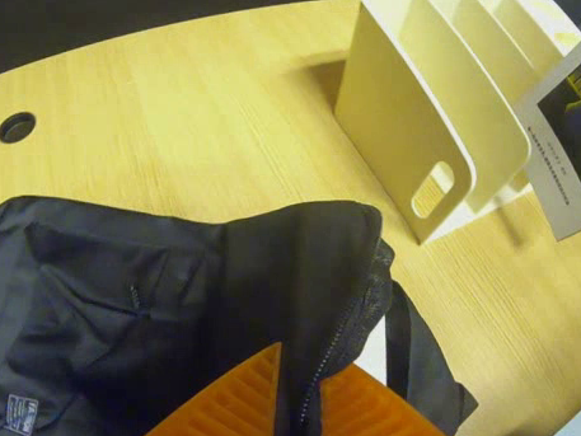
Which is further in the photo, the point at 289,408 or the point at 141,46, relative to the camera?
the point at 141,46

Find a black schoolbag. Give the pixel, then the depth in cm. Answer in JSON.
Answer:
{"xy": [87, 313], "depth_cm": 30.1}

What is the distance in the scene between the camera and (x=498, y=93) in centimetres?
34.4

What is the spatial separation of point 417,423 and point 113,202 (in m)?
0.40

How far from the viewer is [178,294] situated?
319mm

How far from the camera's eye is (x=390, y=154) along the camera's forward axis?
41.7 centimetres

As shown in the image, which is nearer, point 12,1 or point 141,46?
point 12,1

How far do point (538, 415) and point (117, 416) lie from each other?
0.43 meters

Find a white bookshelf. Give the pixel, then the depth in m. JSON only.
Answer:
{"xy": [423, 97], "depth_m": 0.327}

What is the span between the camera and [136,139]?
1.489 ft

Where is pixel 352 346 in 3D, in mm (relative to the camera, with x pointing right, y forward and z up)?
(21, 132, -50)

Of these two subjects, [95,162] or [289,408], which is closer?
[289,408]

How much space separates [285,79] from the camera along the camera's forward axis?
0.53 meters

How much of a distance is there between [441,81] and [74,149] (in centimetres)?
44.0

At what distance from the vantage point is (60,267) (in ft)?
1.01

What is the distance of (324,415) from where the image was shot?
0.10m

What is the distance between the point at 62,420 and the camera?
243mm

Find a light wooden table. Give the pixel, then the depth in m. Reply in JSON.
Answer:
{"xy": [188, 109], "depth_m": 0.486}

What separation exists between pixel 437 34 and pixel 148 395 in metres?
0.48

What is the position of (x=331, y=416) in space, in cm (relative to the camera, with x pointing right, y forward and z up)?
(1.1, 9.7, -6.1)
